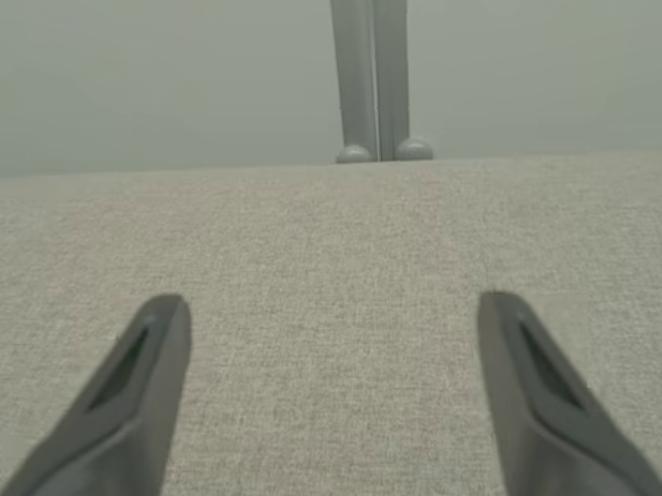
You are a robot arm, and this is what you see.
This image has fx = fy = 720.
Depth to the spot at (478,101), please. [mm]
around 767 millimeters

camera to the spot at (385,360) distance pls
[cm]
around 28.9 centimeters

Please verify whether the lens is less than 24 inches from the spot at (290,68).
no

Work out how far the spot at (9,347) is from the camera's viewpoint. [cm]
around 31.4 centimeters

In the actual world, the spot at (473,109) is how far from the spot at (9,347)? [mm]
around 577 millimeters

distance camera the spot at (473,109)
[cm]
around 77.3 centimeters

